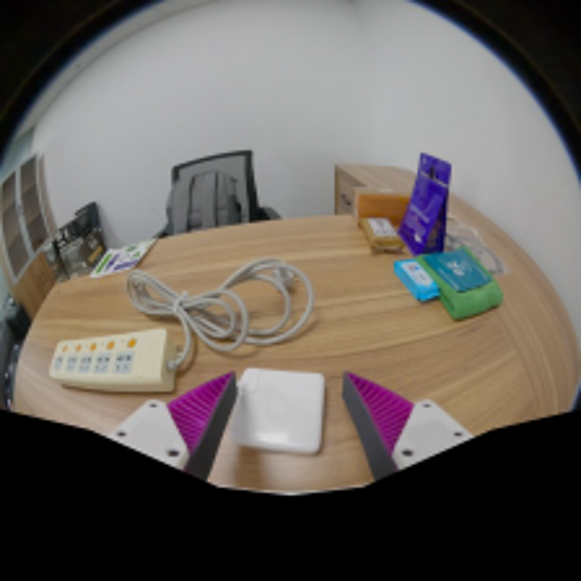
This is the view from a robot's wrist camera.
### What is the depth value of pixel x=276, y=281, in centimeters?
26 cm

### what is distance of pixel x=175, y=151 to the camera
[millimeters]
1201 mm

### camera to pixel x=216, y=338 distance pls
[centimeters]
27 cm

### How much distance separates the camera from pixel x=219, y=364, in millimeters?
243 mm

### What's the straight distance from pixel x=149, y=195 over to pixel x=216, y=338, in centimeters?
166 cm

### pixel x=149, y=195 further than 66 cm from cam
yep

